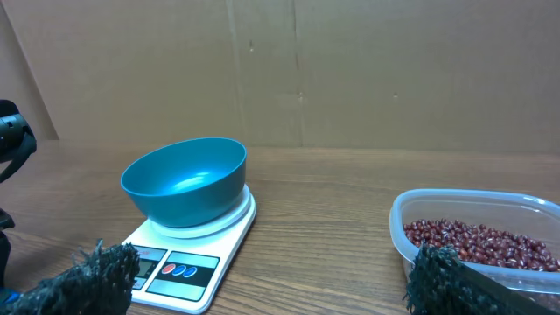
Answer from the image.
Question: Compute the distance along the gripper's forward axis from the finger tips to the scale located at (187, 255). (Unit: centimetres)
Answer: 18.7 cm

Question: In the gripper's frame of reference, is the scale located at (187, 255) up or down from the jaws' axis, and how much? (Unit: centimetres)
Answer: down 17.8 cm

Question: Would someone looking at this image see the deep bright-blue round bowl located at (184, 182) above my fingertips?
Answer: yep

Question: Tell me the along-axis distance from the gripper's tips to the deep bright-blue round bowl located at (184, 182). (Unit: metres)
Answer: 0.325 m

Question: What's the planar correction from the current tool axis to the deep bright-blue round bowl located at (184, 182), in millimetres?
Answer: left 153 mm, then down 157 mm

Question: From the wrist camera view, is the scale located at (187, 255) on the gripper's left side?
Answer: yep

